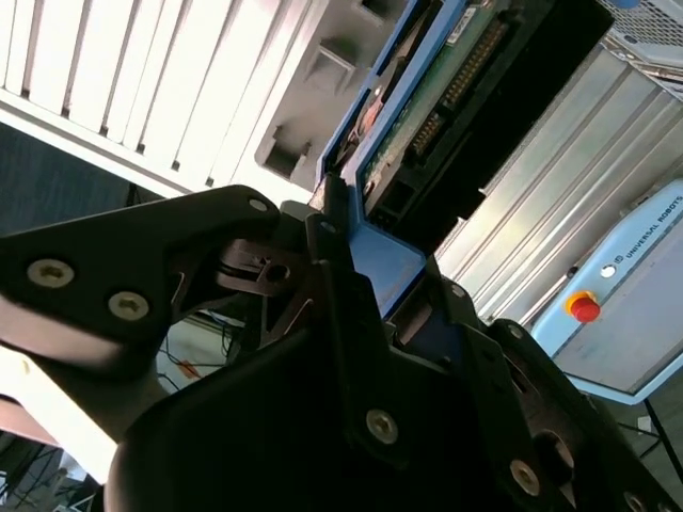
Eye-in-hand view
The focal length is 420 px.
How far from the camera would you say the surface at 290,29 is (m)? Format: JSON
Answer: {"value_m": 0.392}
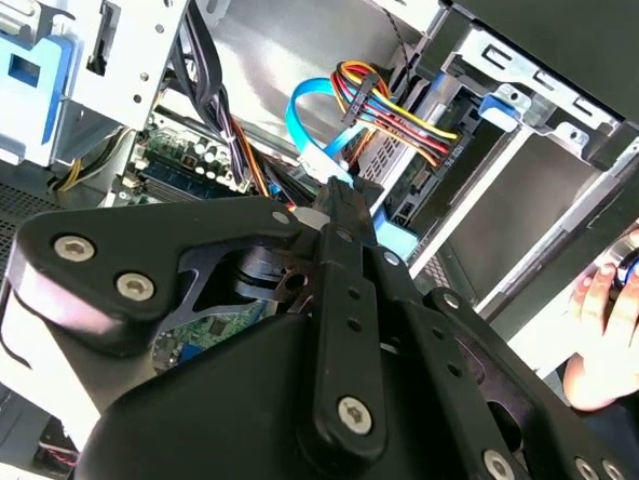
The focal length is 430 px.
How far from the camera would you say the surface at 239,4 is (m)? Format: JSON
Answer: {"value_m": 0.303}
